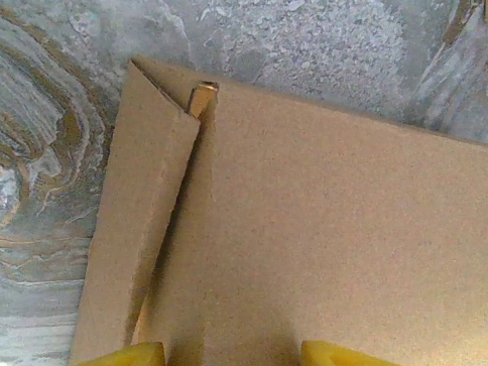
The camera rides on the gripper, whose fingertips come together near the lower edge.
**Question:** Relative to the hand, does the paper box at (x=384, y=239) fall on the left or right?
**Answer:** right

